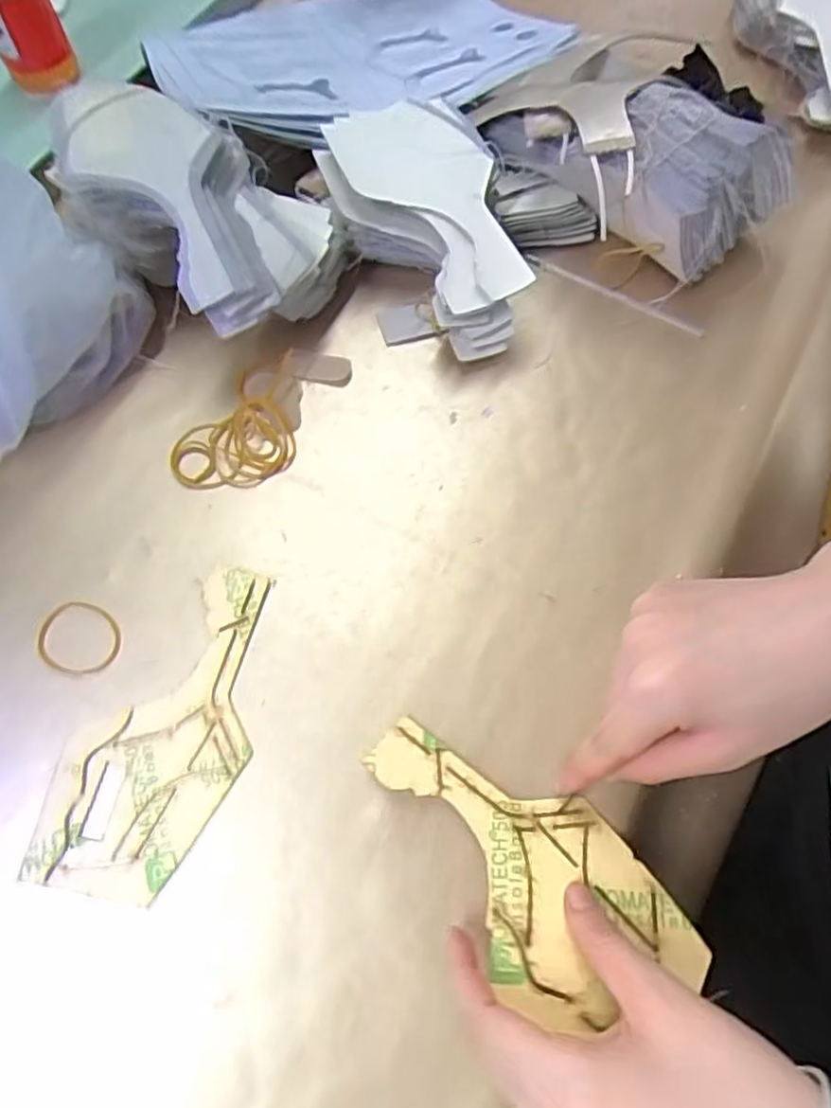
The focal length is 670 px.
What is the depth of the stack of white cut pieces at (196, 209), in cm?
41.8
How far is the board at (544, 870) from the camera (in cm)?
30.1
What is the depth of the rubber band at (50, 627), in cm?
35.4
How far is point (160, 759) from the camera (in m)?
0.330
